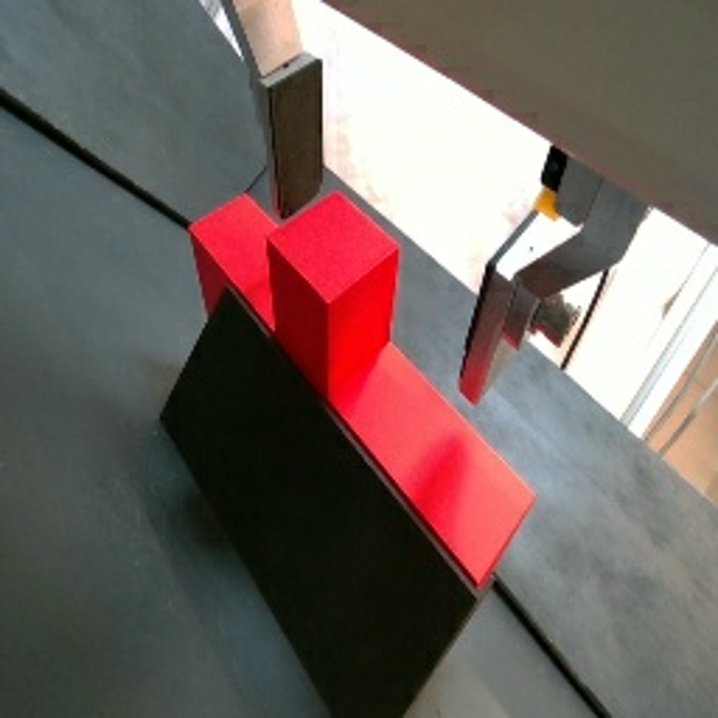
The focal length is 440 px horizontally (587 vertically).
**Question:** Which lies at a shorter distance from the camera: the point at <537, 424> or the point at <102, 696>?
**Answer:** the point at <102, 696>

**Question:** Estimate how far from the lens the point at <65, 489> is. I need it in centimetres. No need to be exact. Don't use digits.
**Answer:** twelve centimetres

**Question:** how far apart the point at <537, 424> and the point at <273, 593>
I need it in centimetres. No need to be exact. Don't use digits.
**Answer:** thirty-three centimetres

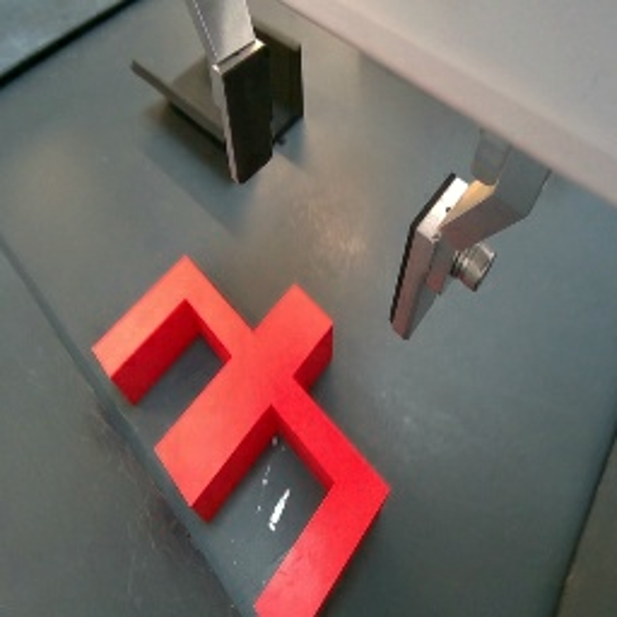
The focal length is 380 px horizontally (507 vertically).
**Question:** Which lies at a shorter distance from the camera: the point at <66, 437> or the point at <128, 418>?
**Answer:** the point at <66, 437>

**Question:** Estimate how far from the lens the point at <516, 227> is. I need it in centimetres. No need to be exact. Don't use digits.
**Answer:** twenty-seven centimetres

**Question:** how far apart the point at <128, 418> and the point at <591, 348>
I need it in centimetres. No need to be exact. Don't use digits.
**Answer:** twenty-eight centimetres

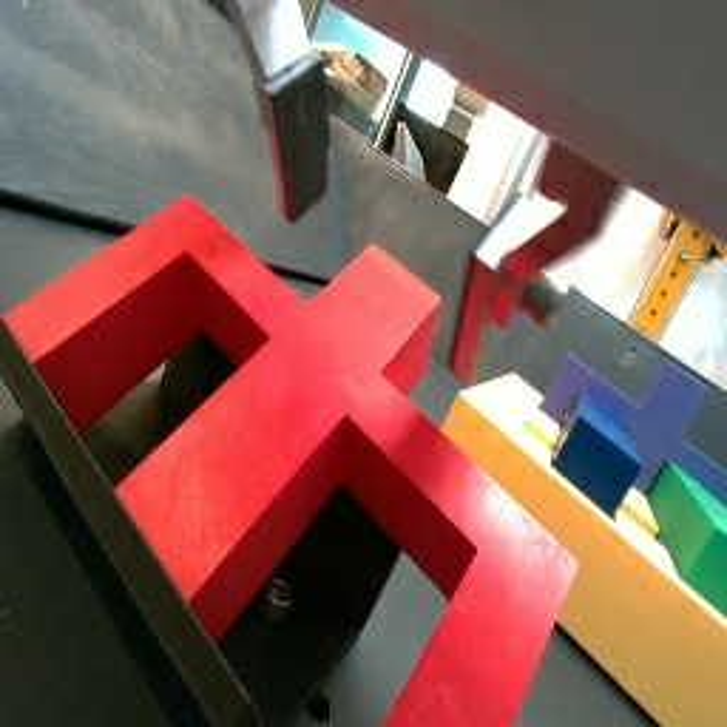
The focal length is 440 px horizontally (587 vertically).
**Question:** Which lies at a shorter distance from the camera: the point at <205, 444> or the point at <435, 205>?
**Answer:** the point at <205, 444>

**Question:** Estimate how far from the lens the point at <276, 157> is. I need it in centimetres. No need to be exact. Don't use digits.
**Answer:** fifteen centimetres

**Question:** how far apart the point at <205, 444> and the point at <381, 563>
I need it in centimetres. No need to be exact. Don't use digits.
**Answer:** seven centimetres

